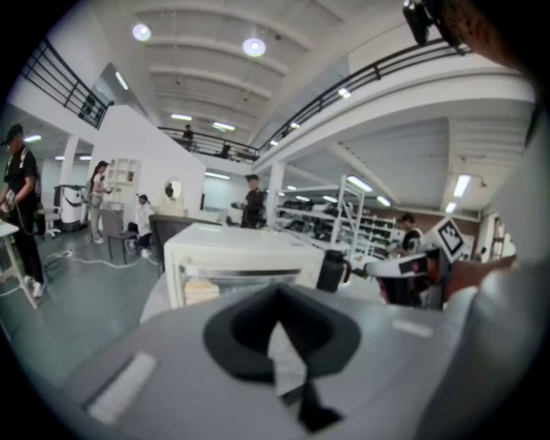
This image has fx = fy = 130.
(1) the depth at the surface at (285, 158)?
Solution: 279.8 cm
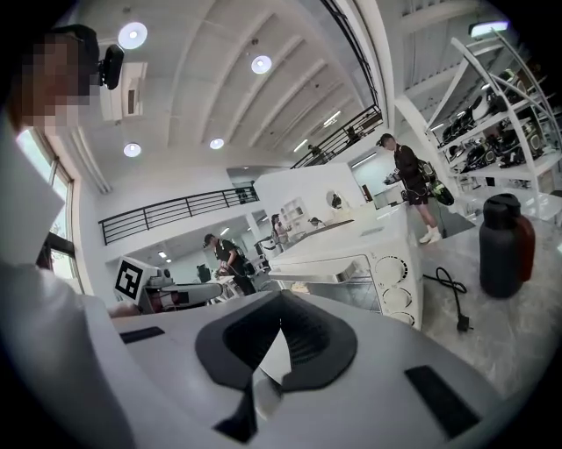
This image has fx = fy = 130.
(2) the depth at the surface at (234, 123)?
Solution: 410.4 cm
